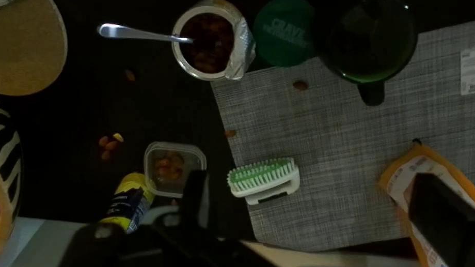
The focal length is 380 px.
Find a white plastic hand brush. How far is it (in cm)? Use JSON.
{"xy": [263, 181], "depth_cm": 54.8}
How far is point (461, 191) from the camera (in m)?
0.44
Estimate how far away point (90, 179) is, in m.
0.61
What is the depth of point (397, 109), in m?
0.52
